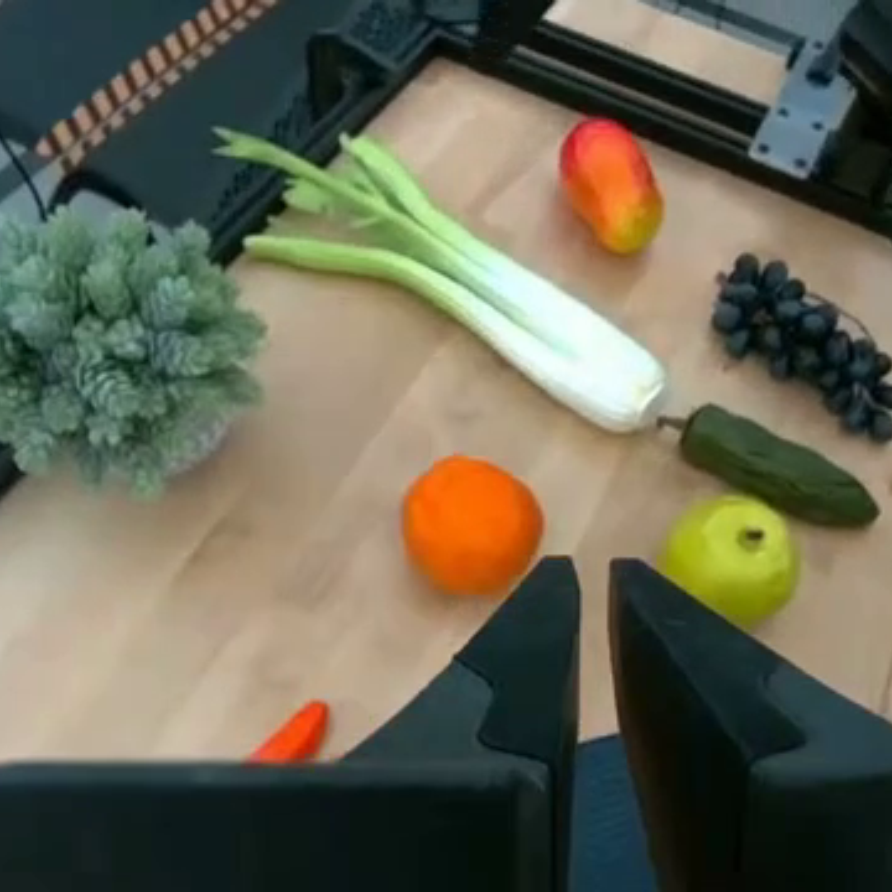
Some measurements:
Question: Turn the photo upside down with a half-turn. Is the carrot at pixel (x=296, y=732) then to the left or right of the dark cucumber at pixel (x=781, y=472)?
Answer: Right.

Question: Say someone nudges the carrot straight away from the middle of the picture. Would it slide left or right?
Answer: Left.

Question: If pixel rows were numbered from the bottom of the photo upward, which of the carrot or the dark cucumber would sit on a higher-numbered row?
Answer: The dark cucumber.

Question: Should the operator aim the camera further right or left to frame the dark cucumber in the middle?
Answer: Right.

